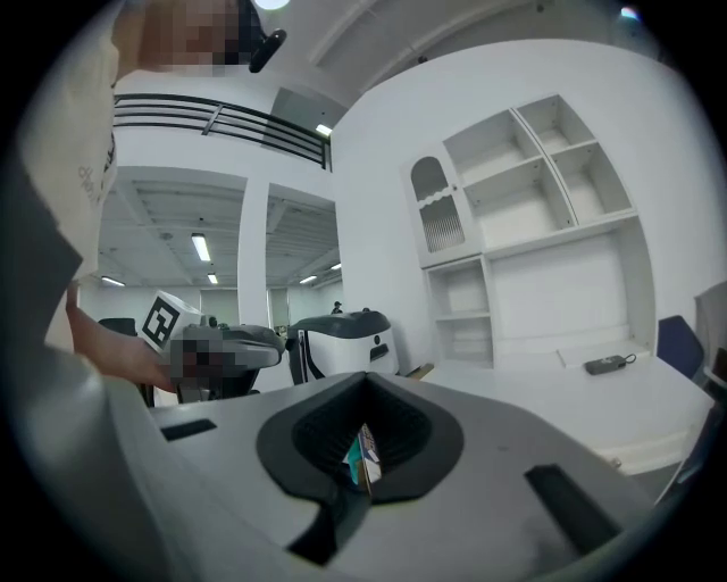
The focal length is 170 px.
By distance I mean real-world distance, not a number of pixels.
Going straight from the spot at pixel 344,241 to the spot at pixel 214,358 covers 1701 mm.
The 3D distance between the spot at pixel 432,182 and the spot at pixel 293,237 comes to 3002 mm.
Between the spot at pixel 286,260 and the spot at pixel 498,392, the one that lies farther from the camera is the spot at pixel 286,260.
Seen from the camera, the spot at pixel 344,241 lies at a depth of 1760 mm.
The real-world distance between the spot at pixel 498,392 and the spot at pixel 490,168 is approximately 1119 mm.
